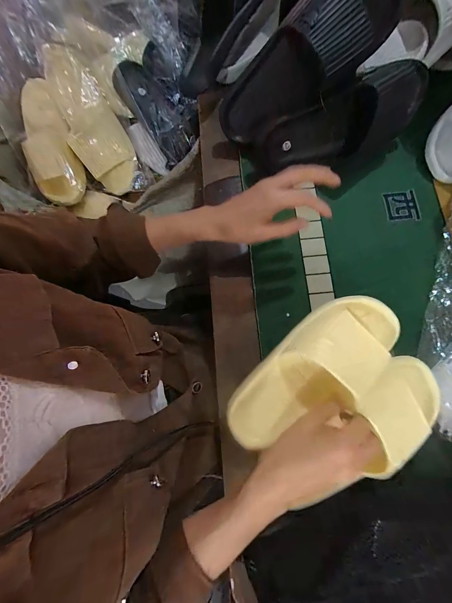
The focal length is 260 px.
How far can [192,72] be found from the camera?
497 millimetres

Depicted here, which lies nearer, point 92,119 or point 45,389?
point 45,389

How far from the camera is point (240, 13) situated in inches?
17.64

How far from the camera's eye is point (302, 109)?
1.235 feet

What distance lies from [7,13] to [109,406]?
29.91 inches

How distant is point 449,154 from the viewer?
0.426 meters

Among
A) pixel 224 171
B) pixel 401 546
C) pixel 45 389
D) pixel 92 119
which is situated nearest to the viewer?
pixel 45 389

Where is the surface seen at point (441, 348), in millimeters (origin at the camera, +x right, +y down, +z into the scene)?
(307, 67, 367)

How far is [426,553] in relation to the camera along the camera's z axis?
0.267 metres

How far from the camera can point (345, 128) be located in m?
0.391

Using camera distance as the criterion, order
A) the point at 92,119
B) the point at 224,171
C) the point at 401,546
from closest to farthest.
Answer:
the point at 401,546, the point at 224,171, the point at 92,119

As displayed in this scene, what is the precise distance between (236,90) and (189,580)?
66.0cm

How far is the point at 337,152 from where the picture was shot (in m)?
0.425

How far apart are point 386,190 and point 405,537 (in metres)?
0.485

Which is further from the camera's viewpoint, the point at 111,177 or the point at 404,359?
the point at 111,177

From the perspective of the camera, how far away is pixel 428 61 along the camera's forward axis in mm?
416

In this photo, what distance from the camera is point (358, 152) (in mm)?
425

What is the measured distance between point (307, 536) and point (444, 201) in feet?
1.797

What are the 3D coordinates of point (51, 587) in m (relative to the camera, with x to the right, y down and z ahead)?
(-0.113, 0.185, 0.168)

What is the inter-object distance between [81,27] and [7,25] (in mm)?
130

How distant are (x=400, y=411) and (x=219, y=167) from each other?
46.6cm

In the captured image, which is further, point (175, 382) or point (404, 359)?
point (175, 382)

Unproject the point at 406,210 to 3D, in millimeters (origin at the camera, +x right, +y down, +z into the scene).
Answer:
(305, -154, 437)
